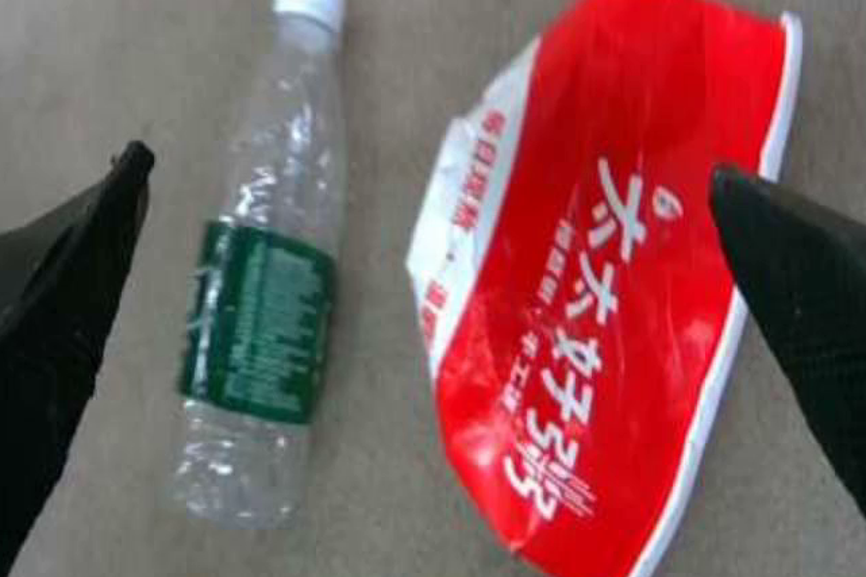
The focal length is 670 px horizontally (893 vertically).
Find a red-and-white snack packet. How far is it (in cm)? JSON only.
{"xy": [597, 288], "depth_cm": 20.8}
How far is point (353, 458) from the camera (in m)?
0.267
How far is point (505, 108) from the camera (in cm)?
21.1
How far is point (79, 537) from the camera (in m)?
0.320
